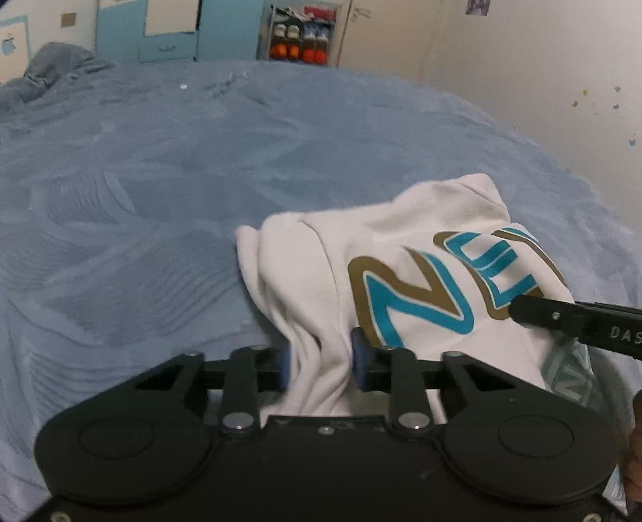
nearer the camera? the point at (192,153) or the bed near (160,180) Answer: bed near (160,180)
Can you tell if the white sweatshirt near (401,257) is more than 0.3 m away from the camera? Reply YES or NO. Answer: NO.
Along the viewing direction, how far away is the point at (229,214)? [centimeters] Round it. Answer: 23
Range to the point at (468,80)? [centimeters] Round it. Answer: 190
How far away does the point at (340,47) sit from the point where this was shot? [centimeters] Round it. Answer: 210
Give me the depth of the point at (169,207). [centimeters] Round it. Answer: 22
